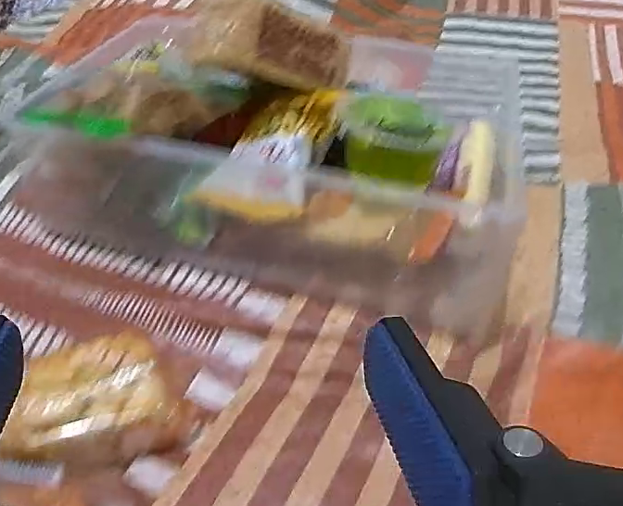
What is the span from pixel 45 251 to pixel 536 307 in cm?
26.6

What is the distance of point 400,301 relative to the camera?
0.256 meters

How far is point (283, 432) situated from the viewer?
23.0cm

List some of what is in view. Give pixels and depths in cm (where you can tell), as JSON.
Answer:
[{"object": "brown wafer pack", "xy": [282, 42], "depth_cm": 26.6}, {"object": "green jelly cup", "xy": [393, 139], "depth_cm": 24.0}, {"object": "clear plastic bin", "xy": [476, 236]}]

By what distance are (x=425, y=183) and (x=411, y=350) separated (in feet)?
0.513

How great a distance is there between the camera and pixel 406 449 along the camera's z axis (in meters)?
0.100

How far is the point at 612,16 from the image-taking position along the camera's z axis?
51.4 cm

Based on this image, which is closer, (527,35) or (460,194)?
(460,194)

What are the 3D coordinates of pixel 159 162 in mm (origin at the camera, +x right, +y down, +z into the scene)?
(-66, -39, 242)

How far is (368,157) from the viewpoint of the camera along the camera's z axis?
246 millimetres

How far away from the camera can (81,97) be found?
26.2cm

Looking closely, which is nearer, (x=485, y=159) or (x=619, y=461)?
(x=619, y=461)

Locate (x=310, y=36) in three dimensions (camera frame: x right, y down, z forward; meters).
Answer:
(0.002, -0.108, 0.277)

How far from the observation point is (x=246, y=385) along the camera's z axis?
248mm

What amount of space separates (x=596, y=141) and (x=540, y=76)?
0.120 meters

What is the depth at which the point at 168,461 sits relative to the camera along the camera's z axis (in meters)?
0.216

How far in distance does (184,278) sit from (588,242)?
213 millimetres

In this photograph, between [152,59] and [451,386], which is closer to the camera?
[451,386]
